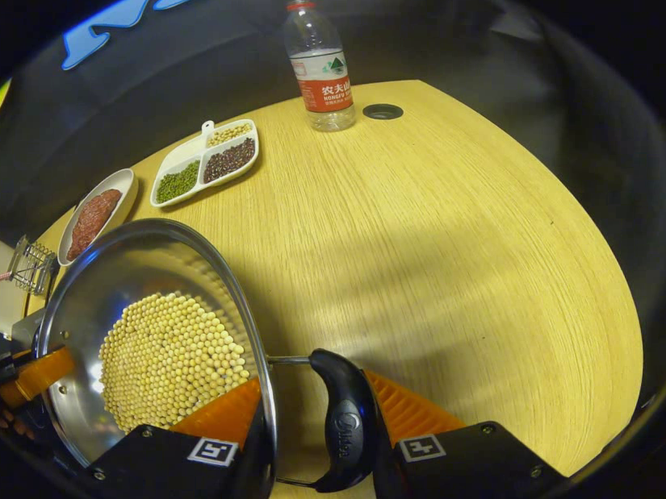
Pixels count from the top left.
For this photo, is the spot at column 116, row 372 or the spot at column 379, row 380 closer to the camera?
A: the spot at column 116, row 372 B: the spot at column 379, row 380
B
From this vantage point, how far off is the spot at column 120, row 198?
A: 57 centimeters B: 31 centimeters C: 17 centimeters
B
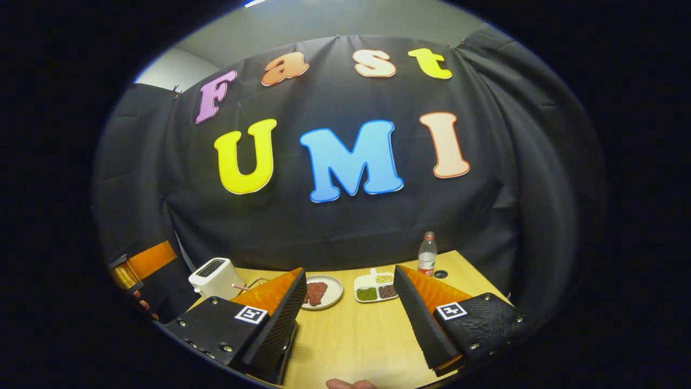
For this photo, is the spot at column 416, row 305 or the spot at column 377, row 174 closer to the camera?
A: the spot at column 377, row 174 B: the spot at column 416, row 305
B
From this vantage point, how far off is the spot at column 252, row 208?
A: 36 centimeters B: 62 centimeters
B
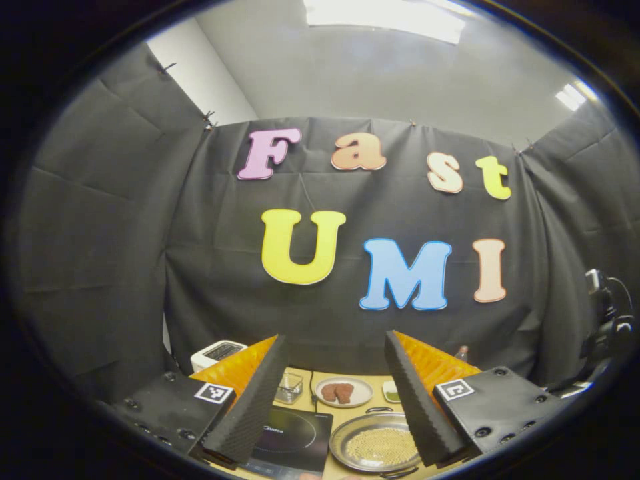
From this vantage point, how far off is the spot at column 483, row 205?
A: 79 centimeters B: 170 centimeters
A
